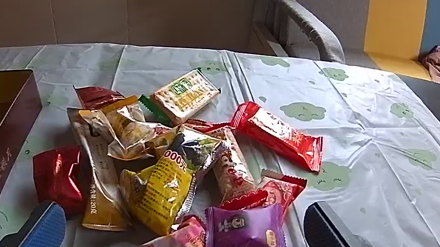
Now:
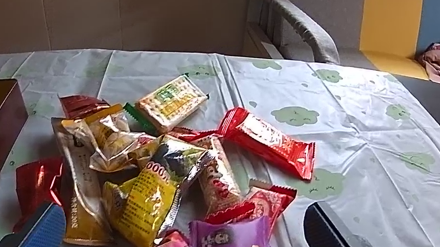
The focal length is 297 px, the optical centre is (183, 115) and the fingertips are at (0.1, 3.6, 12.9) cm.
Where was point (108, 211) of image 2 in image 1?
[126, 198]
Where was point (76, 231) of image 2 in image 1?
[95, 217]
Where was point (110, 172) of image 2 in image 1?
[127, 160]
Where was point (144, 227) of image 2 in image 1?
[163, 212]
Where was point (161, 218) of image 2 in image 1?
[178, 205]
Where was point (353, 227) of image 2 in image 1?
[356, 224]
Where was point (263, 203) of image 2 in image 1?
[275, 192]
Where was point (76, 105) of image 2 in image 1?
[92, 96]
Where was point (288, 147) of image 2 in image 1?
[298, 140]
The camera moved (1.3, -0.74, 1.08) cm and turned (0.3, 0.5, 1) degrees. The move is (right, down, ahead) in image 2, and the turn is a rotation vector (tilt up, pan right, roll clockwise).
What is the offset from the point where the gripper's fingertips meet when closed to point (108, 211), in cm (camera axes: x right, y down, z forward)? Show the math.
In image 1: (126, 198)
Lens distortion: too large to triangulate
Depth ≈ 22.8 cm
Right of the camera ≈ -6.1 cm
Down from the camera ≈ 7.8 cm
From the fingertips = (right, down, depth) - fingertips = (-6.1, 7.8, 22.8) - (0.1, 3.6, 12.9) = (-6.2, 4.2, 9.9) cm
If I closed now, would that point be between the fingertips? no
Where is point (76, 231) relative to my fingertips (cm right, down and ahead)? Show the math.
In image 1: (95, 217)
Lens distortion: too large to triangulate
Depth ≈ 21.1 cm
Right of the camera ≈ -8.4 cm
Down from the camera ≈ 9.2 cm
From the fingertips = (right, down, depth) - fingertips = (-8.4, 9.2, 21.1) - (0.1, 3.6, 12.9) = (-8.5, 5.6, 8.2) cm
If I closed now, would that point be between the fingertips? no
